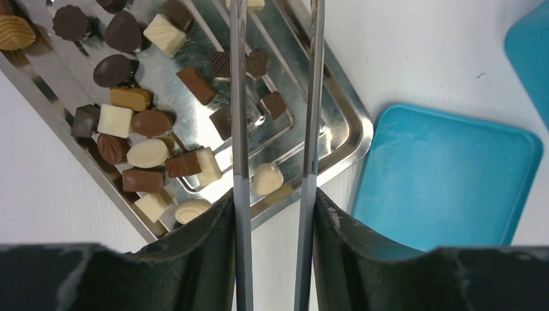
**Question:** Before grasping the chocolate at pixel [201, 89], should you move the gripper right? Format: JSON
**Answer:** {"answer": false}

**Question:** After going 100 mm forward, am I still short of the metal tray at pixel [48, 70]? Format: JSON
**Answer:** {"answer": true}

